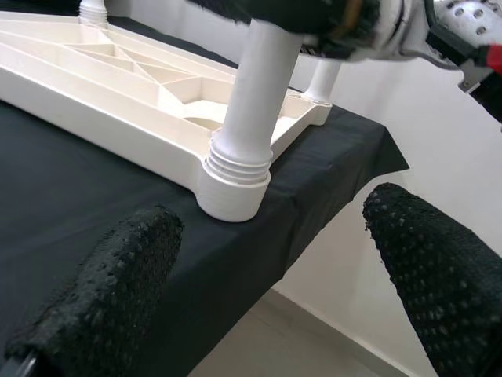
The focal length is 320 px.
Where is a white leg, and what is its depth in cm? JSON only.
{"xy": [234, 181], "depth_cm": 27.4}
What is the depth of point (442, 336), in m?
0.066
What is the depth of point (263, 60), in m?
0.234
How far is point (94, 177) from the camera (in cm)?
29.0
